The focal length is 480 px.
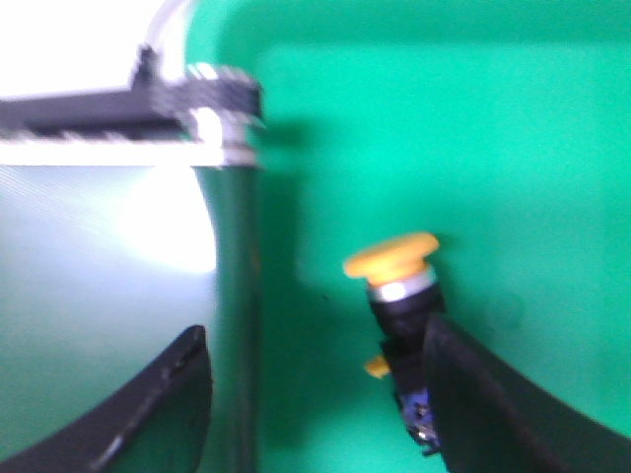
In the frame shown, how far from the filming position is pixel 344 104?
20.3 cm

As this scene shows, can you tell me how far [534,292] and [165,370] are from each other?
6.46 inches

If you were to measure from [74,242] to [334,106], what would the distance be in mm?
112

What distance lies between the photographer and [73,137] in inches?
6.17

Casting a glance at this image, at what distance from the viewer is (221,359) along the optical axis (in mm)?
158

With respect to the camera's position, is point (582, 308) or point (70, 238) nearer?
point (70, 238)

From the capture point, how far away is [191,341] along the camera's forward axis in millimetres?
102

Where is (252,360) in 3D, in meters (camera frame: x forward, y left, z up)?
(0.168, 0.023, -0.046)

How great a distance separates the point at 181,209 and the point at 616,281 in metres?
0.178

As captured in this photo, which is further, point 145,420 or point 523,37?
point 523,37

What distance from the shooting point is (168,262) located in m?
0.150

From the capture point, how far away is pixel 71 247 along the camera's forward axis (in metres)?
0.148

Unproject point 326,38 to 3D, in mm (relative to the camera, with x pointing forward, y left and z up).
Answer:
(200, -3, 78)

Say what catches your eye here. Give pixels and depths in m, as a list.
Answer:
- button [401, 304]: 0.192 m

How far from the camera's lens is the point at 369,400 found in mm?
203

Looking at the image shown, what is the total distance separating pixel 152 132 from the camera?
0.509 ft

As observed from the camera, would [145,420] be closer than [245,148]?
Yes

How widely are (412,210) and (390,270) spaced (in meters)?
0.027
